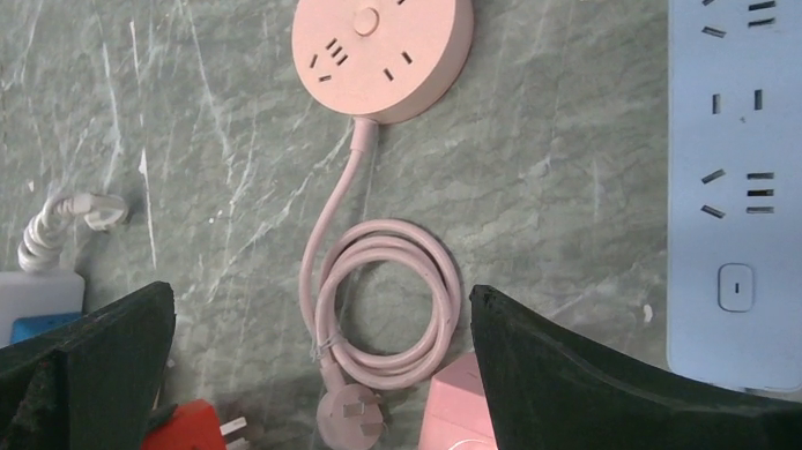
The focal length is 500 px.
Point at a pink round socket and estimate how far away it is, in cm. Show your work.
Location: (383, 20)
Endpoints: (292, 39), (470, 39)
Apparent size = 470 − 292 = 178 px
Physical size ≈ 10.2 cm
Depth = focal length × physical size ÷ apparent size = 500 × 10.2 ÷ 178 = 28.7 cm
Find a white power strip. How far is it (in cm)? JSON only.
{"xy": [740, 197], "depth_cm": 18.8}
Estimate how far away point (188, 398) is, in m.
0.387
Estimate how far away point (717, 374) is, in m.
0.192
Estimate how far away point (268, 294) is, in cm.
34.5
